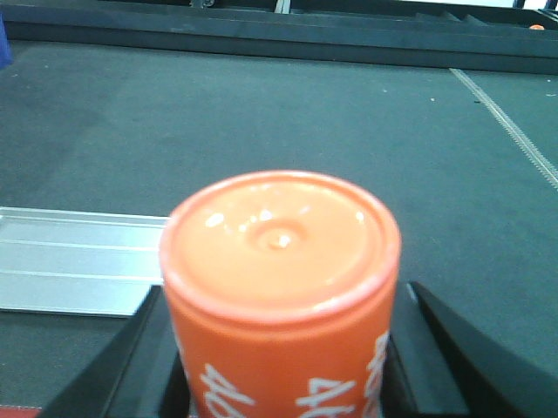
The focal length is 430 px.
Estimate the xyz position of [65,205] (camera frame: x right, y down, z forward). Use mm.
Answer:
(-257, 15, 520)

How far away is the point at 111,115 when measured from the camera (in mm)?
733

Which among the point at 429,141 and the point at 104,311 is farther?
the point at 429,141

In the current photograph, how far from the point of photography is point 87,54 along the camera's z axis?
3.251 ft

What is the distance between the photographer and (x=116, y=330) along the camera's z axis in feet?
1.234

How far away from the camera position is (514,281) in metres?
0.453

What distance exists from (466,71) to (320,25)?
14.28 inches

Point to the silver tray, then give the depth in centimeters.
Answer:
(79, 262), 44.1 centimeters

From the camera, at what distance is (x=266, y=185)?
0.095 metres

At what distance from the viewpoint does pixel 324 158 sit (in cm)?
65.3

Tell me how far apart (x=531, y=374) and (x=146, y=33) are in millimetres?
1119

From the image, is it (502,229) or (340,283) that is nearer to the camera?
(340,283)

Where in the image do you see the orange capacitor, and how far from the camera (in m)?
(281, 288), 0.072 m

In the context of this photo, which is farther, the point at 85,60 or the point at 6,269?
the point at 85,60

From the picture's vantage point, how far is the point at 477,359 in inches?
2.86

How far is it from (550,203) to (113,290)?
55.6 cm

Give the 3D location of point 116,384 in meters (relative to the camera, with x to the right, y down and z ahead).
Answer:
(-0.028, 0.033, 0.073)

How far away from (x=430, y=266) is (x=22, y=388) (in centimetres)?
39.2

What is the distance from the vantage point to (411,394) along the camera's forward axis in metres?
0.074
